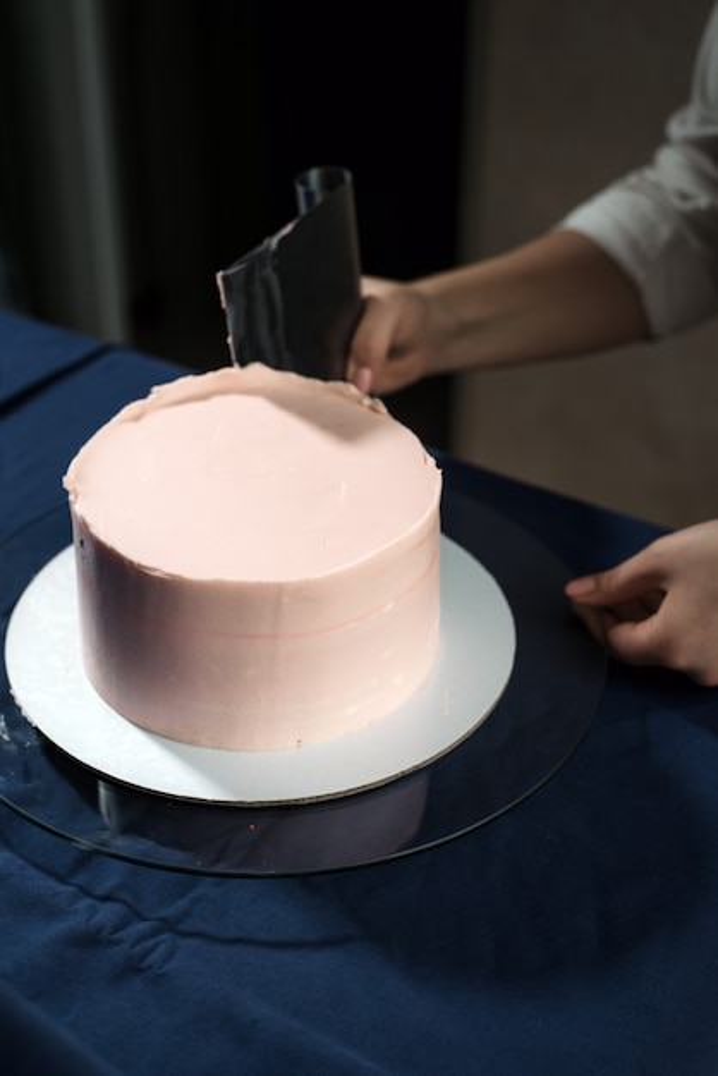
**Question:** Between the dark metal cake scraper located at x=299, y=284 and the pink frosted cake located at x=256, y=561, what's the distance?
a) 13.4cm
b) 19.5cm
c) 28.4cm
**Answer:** b) 19.5cm

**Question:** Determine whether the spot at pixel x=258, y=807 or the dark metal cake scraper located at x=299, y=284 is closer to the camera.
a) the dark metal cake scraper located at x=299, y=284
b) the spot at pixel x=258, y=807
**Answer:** b) the spot at pixel x=258, y=807

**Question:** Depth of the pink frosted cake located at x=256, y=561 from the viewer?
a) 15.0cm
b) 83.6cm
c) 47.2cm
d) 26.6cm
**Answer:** b) 83.6cm

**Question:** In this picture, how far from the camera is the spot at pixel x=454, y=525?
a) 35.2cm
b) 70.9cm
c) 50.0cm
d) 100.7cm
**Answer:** d) 100.7cm

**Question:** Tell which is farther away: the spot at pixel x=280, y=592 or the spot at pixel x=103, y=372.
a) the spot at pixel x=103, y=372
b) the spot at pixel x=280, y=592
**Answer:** a) the spot at pixel x=103, y=372

